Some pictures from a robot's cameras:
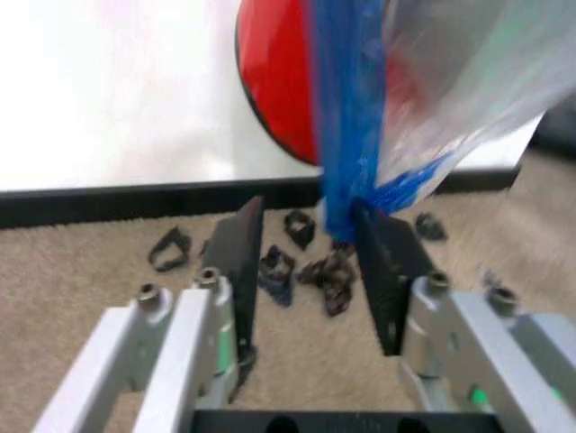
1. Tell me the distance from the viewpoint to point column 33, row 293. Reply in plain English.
15.1 inches.
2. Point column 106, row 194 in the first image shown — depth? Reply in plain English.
Roughly 17.8 inches from the viewpoint.
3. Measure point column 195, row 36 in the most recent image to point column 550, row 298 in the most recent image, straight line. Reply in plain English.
Best guess: 26.4 inches.
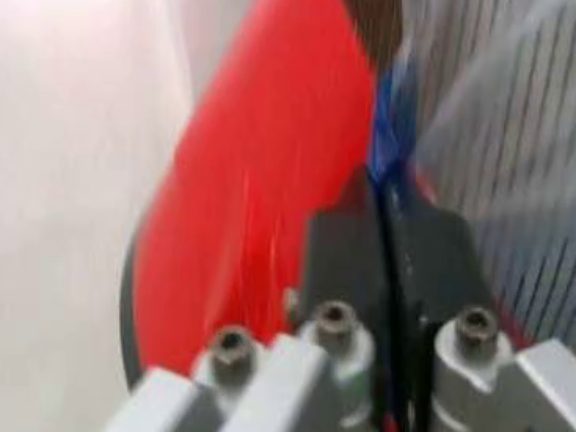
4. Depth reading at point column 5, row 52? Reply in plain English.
Depth: 13.5 inches.
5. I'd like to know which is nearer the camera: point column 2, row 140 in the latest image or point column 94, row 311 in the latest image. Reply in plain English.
Point column 2, row 140 in the latest image, it seems.
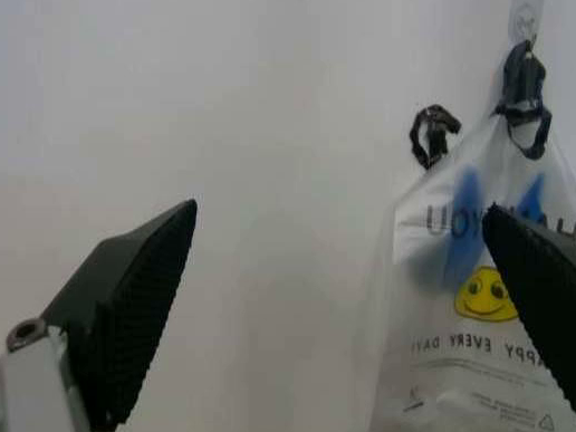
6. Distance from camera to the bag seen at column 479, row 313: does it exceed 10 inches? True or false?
true
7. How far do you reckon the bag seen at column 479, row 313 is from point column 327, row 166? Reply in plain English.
About 10.6 inches apart.
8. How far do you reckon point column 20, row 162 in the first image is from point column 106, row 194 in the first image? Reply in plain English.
They're about 4.2 inches apart.
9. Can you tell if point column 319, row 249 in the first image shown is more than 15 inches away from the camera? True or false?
true
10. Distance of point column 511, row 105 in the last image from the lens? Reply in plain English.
Estimated at 16.8 inches.
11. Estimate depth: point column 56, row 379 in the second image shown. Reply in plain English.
Point column 56, row 379 in the second image shown sits about 16.2 inches away.
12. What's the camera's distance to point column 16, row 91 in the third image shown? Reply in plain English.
About 18.0 inches.
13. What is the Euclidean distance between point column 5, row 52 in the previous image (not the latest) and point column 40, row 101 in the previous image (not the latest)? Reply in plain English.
Around 1.2 inches, point to point.
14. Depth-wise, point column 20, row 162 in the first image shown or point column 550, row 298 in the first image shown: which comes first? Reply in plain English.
Point column 20, row 162 in the first image shown is in front.
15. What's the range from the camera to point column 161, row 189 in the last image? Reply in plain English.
About 18.7 inches.
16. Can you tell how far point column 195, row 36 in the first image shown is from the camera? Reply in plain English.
The depth is 15.1 inches.
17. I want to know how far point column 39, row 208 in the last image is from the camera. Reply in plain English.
It's roughly 18.9 inches from the lens.
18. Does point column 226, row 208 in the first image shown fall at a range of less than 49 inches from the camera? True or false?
true
